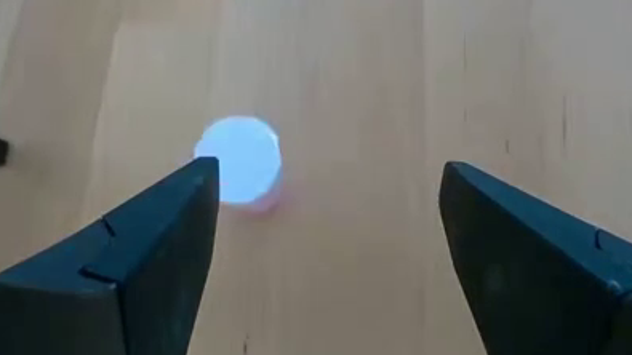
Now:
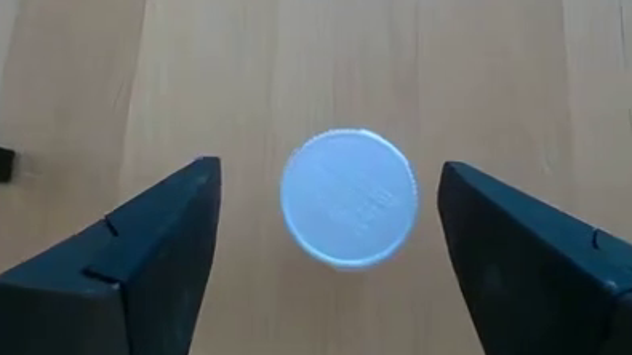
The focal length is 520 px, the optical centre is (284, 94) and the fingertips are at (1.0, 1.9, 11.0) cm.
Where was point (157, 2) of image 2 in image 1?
[124, 32]
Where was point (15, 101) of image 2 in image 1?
[10, 105]
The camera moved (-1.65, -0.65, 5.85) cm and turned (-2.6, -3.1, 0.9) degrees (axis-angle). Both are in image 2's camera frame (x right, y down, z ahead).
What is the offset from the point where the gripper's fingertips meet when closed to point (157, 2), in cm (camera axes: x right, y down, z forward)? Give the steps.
Match in image 1: (124, 32)
Lens distortion: small
Corrected for the turn = (124, 32) rotated by (2.6, 3.1, -0.9) degrees = (152, 11)
Parallax in y = 11 - 2 = 9 px, too small to triangulate
Depth by eye ≈ 18.5 cm
Right of the camera = (x - centre x) · depth / focal length = (157 - 284) · 18.5 / 520 = -4.5 cm
Down from the camera = (y - centre y) · depth / focal length = (2 - 94) · 18.5 / 520 = -3.3 cm
From the fingertips = (right, down, depth) - fingertips = (-4.5, -3.3, 18.5) - (1.0, 1.9, 11.0) = (-5.5, -5.2, 7.5) cm
Between the fingers? no
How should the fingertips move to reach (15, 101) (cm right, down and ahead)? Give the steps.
Match in image 1: (10, 105)
Lens distortion: small
Corrected for the turn = (10, 105) rotated by (2.6, 3.1, -0.9) degrees = (45, 85)
Parallax in x = 45 - 15 = 30 px
Pixels from centre = 45 - 284 = -239 px
Depth = (focal length · move right - pixels from centre · move ahead) / parallax = (520 · (-1.65) - (-239) · 5.85) / 30 = (-858 - (-1398.15)) / 30 = 540.15 / 30 = 18.0 cm
Right of the camera = (x - centre x) · depth / focal length = (15 - 284) · 18.0 / 520 = -9.3 cm
Down from the camera = (y - centre y) · depth / focal length = (101 - 94) · 18.0 / 520 = 0.2 cm
From the fingertips = (right, down, depth) - fingertips = (-9.3, 0.2, 18.0) - (1.0, 1.9, 11.0) = (-10.3, -1.7, 7.0) cm
Between the fingers? no
